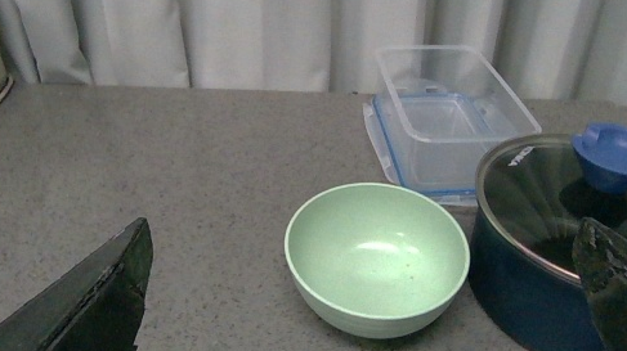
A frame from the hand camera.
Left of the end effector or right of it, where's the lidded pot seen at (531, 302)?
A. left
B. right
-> B
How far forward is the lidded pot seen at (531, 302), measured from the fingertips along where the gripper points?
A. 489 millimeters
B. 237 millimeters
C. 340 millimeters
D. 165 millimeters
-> D
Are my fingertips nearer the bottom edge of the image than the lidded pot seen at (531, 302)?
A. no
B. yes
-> A
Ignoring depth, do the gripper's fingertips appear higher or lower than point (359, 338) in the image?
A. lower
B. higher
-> B
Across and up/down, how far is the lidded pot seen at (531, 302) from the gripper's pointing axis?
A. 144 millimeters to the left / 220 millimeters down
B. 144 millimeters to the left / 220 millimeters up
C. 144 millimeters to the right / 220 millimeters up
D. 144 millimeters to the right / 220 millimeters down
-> D
